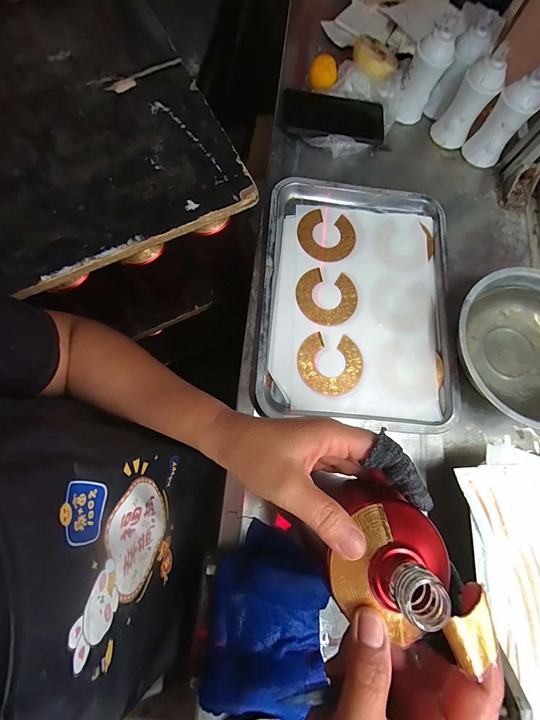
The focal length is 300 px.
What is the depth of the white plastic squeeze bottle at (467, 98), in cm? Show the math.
Edge pixels: (507, 47), (437, 145)
Actual span: about 18.4 cm
Span in pixels = sqrt((507 - 437)^2 + (145 - 47)^2) = 120 px
Depth = focal length * actual span / span in pixels = 300 * 18.4 / 120 = 46.0 cm
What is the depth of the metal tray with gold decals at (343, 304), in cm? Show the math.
Edge pixels: (361, 186), (361, 426)
Actual span: about 32.4 cm
Span in pixels = 426 - 186 = 240 px
Depth = focal length * actual span / span in pixels = 300 * 32.4 / 240 = 40.5 cm
